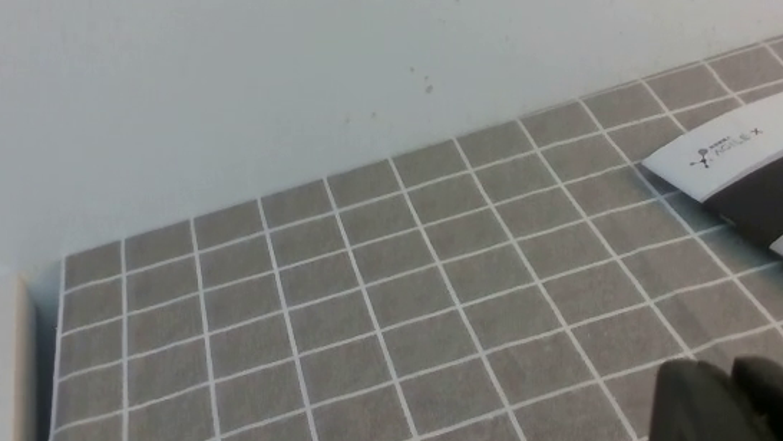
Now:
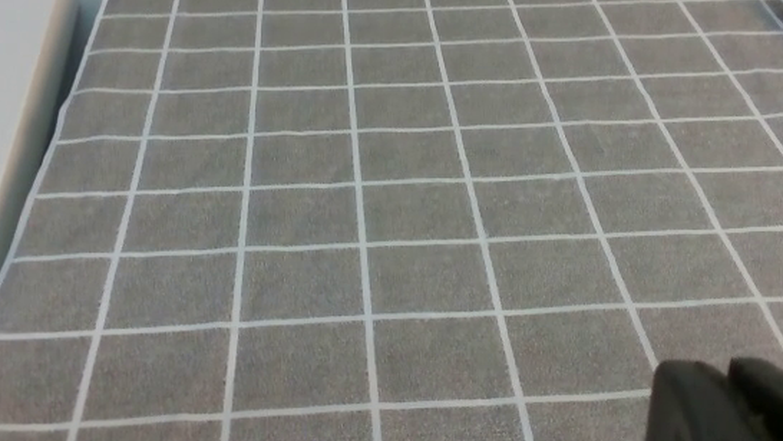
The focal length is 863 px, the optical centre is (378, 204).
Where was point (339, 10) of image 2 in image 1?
[270, 270]
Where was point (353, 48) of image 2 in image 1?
[291, 311]
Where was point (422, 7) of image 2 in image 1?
[342, 249]
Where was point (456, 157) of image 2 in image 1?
[402, 415]
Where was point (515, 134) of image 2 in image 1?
[448, 375]
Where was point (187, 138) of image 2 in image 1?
out of view
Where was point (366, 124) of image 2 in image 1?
[318, 397]
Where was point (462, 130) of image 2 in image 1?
[402, 381]
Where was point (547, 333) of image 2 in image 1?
out of view
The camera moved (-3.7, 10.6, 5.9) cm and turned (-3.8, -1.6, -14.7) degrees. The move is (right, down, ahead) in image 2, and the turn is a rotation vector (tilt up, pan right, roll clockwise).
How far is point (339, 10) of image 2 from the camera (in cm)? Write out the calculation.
In image 1: (270, 270)
Lens distortion: small
Without the rotation = (270, 270) rotated by (3.8, 1.6, 14.7) degrees = (288, 187)
Parallax in y = 187 - 10 = 177 px
Pixels from centre = 187 - 204 = -17 px
Depth = (focal length * move down - pixels from centre * move ahead) / parallax = (863 * 10.6 - (-17) * 5.9) / 177 = (9147.8 - (-100.3)) / 177 = 9248.1 / 177 = 52.2 cm
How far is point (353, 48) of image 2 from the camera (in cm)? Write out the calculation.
In image 1: (291, 311)
Lens distortion: small
Without the rotation = (291, 311) rotated by (3.8, 1.6, 14.7) degrees = (299, 231)
Parallax in y = 231 - 48 = 183 px
Pixels from centre = 231 - 204 = 27 px
Depth = (focal length * move down - pixels from centre * move ahead) / parallax = (863 * 10.6 - 27 * 5.9) / 183 = (9147.8 - 159.3) / 183 = 8988.5 / 183 = 49.1 cm
